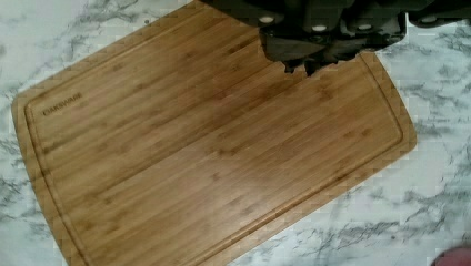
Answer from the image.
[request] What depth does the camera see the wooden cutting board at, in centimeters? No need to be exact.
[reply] 40
